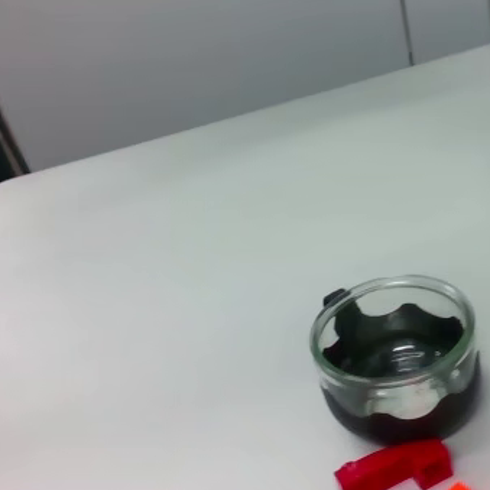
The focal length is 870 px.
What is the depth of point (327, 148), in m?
0.647
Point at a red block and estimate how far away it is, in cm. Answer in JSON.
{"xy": [424, 460], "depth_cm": 37.4}
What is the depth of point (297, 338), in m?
0.474
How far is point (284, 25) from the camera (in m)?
0.799
